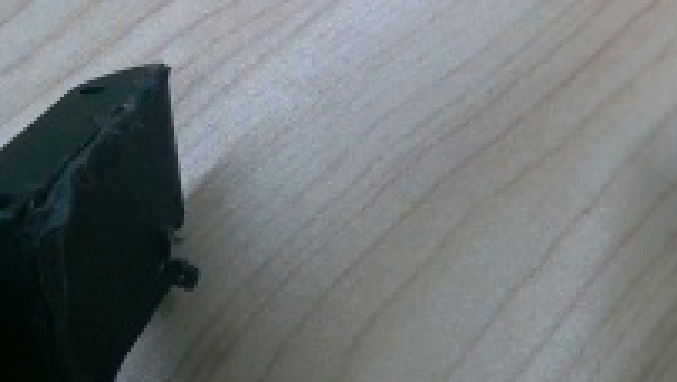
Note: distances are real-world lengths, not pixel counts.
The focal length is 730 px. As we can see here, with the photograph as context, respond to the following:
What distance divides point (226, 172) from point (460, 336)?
40 mm

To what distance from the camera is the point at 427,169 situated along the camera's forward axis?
0.340 feet

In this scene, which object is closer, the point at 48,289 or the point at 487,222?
the point at 48,289

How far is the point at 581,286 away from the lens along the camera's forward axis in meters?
0.097

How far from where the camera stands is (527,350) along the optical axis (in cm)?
9.4

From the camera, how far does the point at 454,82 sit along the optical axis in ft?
0.355

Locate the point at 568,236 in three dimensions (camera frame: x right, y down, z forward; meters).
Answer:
(0.032, 0.006, 0.099)

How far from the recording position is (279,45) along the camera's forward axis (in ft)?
0.368

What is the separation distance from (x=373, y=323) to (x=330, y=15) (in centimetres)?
4.8

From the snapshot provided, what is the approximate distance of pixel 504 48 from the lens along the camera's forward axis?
11.0 centimetres

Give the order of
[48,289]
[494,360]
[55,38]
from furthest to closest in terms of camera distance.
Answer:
[55,38]
[494,360]
[48,289]

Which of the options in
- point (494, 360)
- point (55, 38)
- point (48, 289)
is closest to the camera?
point (48, 289)

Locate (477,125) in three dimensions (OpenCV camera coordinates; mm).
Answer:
(21, -10, 105)

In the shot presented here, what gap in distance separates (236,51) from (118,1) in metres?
0.022

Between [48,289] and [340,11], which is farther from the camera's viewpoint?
[340,11]

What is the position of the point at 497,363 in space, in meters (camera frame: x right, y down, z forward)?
(0.021, 0.022, 0.094)

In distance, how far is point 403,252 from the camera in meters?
0.100

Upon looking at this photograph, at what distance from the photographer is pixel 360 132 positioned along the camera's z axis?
0.349ft

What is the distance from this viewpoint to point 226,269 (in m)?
0.101

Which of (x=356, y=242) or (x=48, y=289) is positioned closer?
(x=48, y=289)

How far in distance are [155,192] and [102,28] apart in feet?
0.135

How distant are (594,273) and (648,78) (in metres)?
0.032

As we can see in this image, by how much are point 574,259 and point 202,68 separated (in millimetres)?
61
